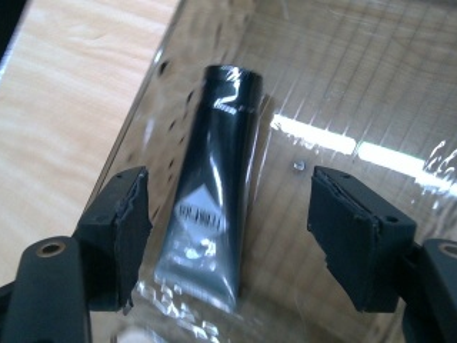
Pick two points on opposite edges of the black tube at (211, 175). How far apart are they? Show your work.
Real size ≈ 14.0 cm
Opposite edges: (194, 296), (227, 66)
Apparent size = √((227 − 194)² + (296 − 66)²) = 232 px
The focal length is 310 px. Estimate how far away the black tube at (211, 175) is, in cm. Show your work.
Distance from the camera = focal length × real size ÷ apparent size = 310 × 14.0 ÷ 232 = 18.7 cm
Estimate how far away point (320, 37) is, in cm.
19.7
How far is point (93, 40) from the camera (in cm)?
26.8
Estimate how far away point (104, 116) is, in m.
0.255
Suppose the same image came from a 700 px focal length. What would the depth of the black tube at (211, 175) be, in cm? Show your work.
Distance from the camera = focal length × real size ÷ apparent size = 700 × 14.0 ÷ 232 = 42.2 cm
